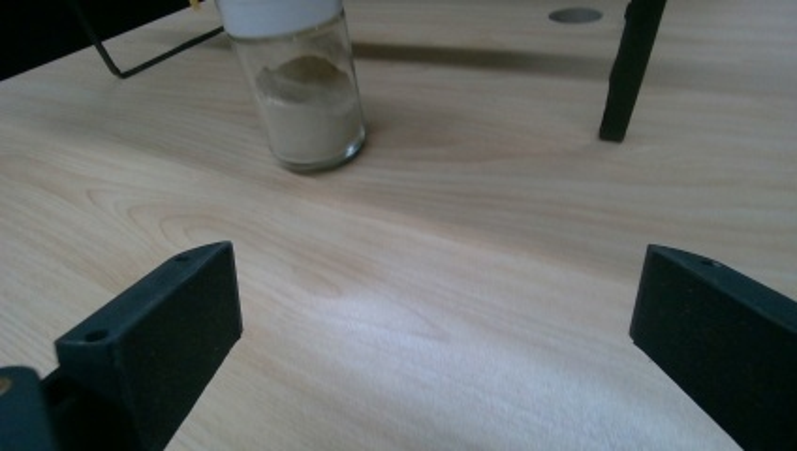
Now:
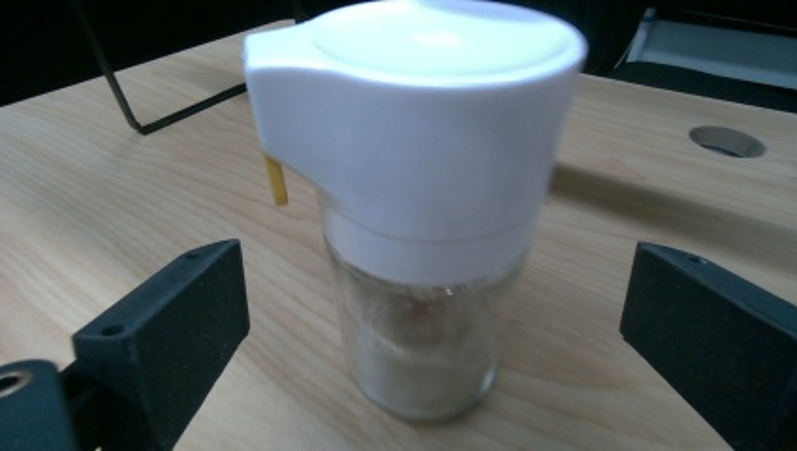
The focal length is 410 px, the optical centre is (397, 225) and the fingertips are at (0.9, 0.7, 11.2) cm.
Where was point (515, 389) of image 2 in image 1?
[380, 154]
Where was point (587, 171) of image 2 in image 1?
[458, 47]
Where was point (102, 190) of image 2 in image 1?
[98, 112]
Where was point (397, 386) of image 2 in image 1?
[290, 135]
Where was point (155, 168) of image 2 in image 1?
[135, 95]
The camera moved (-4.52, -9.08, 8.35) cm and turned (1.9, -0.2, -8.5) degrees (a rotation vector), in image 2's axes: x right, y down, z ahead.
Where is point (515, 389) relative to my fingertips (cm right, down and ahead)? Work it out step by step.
Match in image 1: (380, 154)
Lens distortion: small
Without the rotation = (380, 154) rotated by (-1.9, 0.2, 8.5) degrees = (391, 166)
Parallax in y = 166 − 389 = -223 px
Pixels from centre = 166 − 225 = -59 px
Depth = (focal length × move down − pixels from centre × move ahead) ÷ parallax = (410 × (-9.08) − (-59) × 8.35) ÷ (-223) = (-3722.8 − (-492.65)) ÷ (-223) = -3230.15 ÷ (-223) = 14.5 cm
Right of the camera = (x − centre x) × depth ÷ focal length = (515 − 397) × 14.5 ÷ 410 = 4.2 cm
Down from the camera = (y − centre y) × depth ÷ focal length = (389 − 225) × 14.5 ÷ 410 = 5.8 cm
From the fingertips = (right, down, depth) − fingertips = (4.2, 5.8, 14.5) − (0.9, 0.7, 11.2) = (3.3, 5.1, 3.3) cm
Between the fingers? no
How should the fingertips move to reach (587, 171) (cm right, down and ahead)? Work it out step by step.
Match in image 1: (458, 47)
Lens distortion: small
Without the rotation = (458, 47) rotated by (-1.9, 0.2, 8.5) degrees = (483, 74)
Parallax in x = 483 − 587 = -104 px
Pixels from centre = 483 − 397 = 86 px
Depth = (focal length × move right − pixels from centre × move ahead) ÷ parallax = (410 × (-4.52) − 86 × 8.35) ÷ (-104) = (-1853.2 − 718.1) ÷ (-104) = -2571.3 ÷ (-104) = 24.7 cm
Right of the camera = (x − centre x) × depth ÷ focal length = (587 − 397) × 24.7 ÷ 410 = 11.4 cm
Down from the camera = (y − centre y) × depth ÷ focal length = (171 − 225) × 24.7 ÷ 410 = -3.3 cm
From the fingertips = (right, down, depth) − fingertips = (11.4, -3.3, 24.7) − (0.9, 0.7, 11.2) = (10.5, -4.0, 13.5) cm
Between the fingers? no
